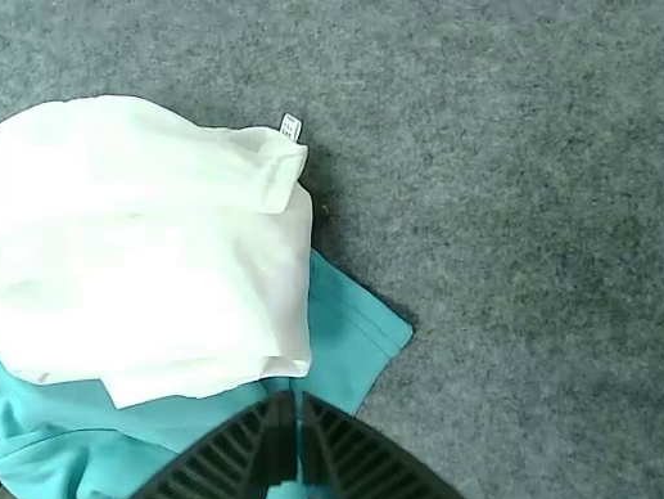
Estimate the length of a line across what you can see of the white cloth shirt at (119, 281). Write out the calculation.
Actual size ≈ 12.1 cm
Edge pixels: (118, 405), (121, 97)
Size in the image = √((121 - 118)² + (405 - 97)²) = 308 px
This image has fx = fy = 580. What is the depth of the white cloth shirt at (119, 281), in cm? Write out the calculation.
Depth = focal length · actual size / size in the image = 580 · 12.1 / 308 = 22.8 cm
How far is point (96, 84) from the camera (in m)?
0.288
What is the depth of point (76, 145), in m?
0.223
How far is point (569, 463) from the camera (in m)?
0.270
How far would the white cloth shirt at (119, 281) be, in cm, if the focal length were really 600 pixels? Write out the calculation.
Depth = focal length · actual size / size in the image = 600 · 12.1 / 308 = 23.6 cm
